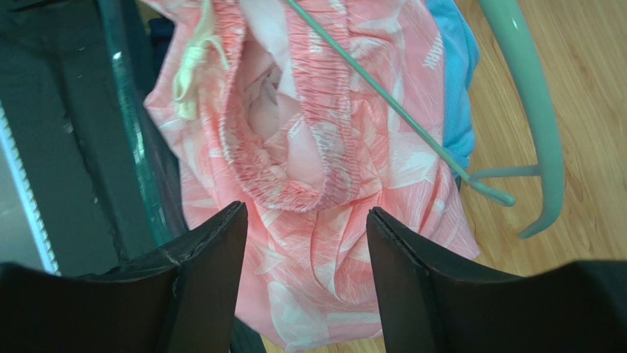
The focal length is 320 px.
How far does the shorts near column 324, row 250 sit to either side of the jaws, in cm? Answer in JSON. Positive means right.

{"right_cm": 1.0}

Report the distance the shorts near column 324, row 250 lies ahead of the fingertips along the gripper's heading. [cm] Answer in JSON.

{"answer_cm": 0.8}

